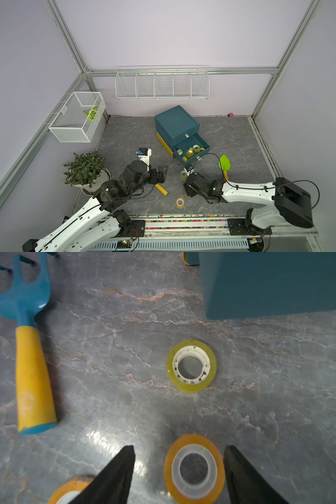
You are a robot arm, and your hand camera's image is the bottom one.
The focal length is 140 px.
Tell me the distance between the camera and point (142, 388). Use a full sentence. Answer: From the lens, point (142, 388) is about 5.9 inches away.
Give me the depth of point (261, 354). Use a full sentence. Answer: Point (261, 354) sits 5.7 inches from the camera.
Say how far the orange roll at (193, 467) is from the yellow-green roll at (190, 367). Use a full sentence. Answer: The vector from the orange roll at (193, 467) to the yellow-green roll at (190, 367) has a length of 3.5 inches.
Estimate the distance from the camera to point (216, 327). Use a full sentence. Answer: Point (216, 327) lies at roughly 6.1 inches from the camera.
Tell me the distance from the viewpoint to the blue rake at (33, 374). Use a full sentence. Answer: The blue rake at (33, 374) has a depth from the camera of 5.7 inches.
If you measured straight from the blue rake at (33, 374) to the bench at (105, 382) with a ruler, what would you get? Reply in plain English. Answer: Straight-line distance, the blue rake at (33, 374) to the bench at (105, 382): 2.6 inches.
